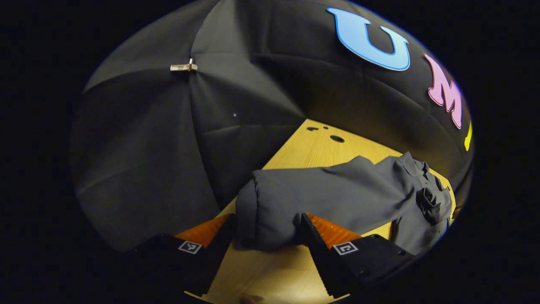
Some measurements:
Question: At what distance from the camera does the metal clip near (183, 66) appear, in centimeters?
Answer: 28 centimeters

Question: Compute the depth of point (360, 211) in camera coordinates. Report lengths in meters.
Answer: 0.15 meters

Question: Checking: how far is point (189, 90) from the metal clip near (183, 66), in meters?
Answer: 0.10 meters

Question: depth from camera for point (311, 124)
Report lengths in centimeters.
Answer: 52 centimeters

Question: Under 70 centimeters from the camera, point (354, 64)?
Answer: Yes

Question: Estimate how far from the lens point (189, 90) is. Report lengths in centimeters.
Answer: 36 centimeters

